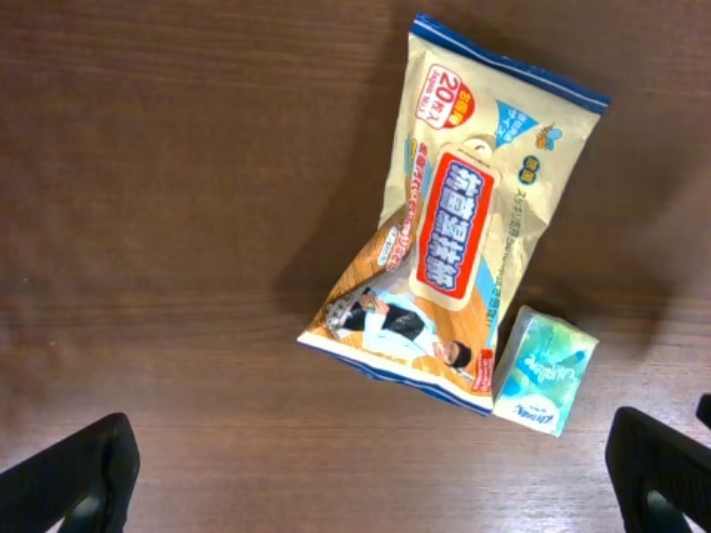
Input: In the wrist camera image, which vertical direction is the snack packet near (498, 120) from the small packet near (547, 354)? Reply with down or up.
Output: Up.
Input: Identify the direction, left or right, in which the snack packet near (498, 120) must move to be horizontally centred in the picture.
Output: Left.
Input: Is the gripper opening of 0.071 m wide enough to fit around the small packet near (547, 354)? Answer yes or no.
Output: Yes.
